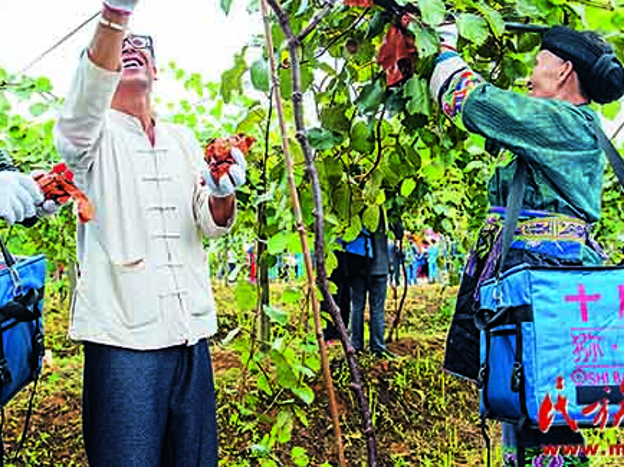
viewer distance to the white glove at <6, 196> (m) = 2.42
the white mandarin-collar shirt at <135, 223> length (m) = 0.67
